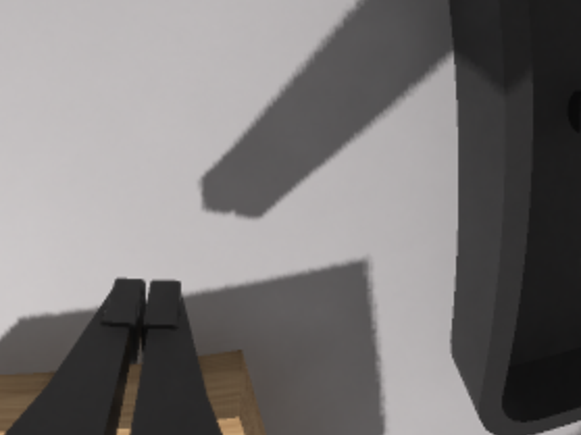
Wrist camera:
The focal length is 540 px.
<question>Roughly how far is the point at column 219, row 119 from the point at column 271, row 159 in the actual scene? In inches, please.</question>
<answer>0.7 in</answer>
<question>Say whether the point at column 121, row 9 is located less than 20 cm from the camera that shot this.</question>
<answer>yes</answer>
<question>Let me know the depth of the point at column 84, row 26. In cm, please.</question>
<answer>12.0 cm</answer>
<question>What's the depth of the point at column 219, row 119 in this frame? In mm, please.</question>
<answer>134 mm</answer>
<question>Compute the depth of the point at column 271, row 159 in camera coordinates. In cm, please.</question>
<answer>13.9 cm</answer>
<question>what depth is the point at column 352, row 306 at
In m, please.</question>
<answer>0.161 m</answer>
